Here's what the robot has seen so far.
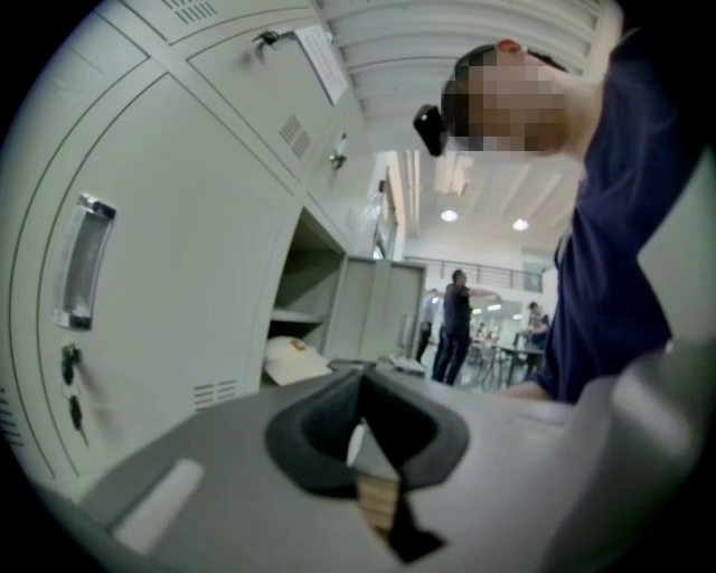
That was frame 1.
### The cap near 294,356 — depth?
345 millimetres

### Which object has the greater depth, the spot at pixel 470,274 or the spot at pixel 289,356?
the spot at pixel 470,274

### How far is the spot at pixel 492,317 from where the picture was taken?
4704 millimetres

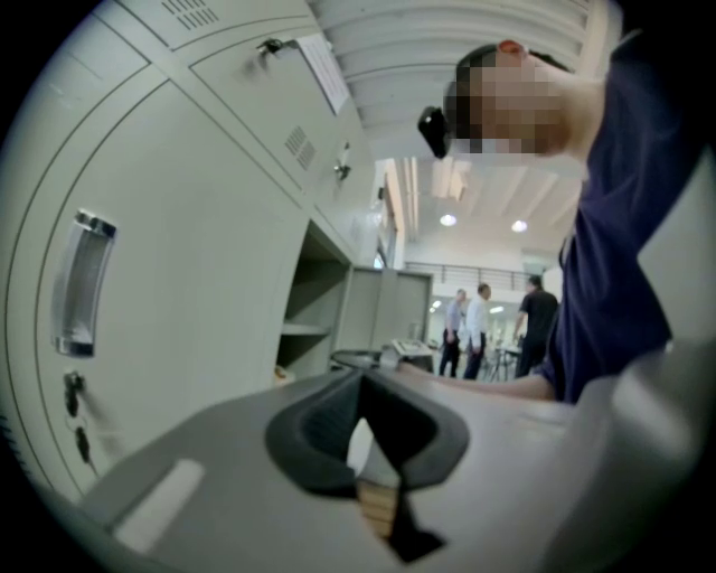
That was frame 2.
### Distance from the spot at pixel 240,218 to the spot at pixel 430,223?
6328 millimetres

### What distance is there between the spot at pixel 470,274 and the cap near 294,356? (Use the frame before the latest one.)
6131 millimetres

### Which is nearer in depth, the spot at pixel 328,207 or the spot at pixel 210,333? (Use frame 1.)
the spot at pixel 210,333

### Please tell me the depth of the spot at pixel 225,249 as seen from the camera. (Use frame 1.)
175 millimetres

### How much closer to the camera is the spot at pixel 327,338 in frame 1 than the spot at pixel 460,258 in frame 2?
4786 millimetres

